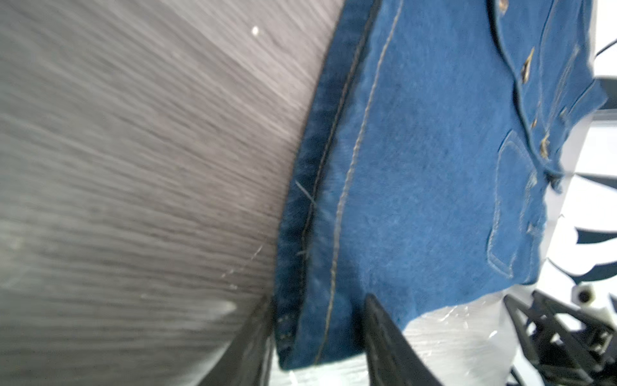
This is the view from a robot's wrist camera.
Prompt: From where the camera is, is the spot at pixel (426, 317) the more distant one compared to the spot at pixel (158, 218)? Return a boolean.
Response: true

Prompt: Which is closer to the camera if you compare the spot at pixel (482, 311) and the spot at pixel (183, 123)?
Response: the spot at pixel (183, 123)

Prompt: Estimate the true distance between the spot at pixel (295, 45) and the spot at pixel (183, 123). Roughly is fine.
Response: approximately 2 inches

Prompt: Where along the depth axis is the spot at pixel (295, 45), counting from the camera? Roughly is fine.
Response: approximately 3 inches

Prompt: What distance separates the spot at pixel (145, 312) from the camera? Roughly is fine.
Response: approximately 3 inches

Prompt: The spot at pixel (269, 81) — depth? Roughly is fine.
Response: approximately 3 inches

